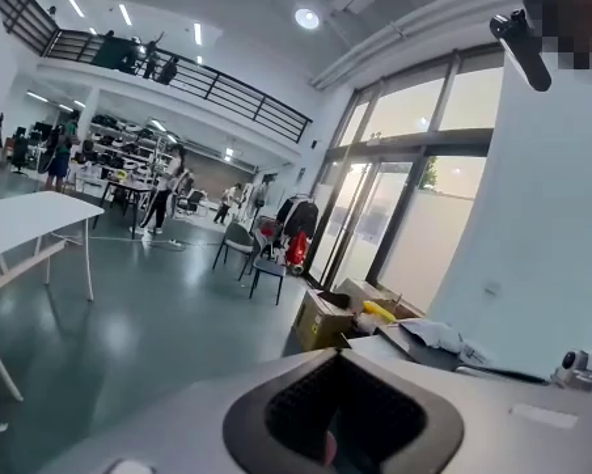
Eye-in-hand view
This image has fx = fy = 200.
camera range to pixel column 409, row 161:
2.2 m
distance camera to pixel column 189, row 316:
1.7 m
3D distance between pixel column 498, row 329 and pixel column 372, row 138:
3.0 m
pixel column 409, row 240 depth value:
2.0 m
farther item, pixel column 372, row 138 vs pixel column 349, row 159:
pixel column 349, row 159
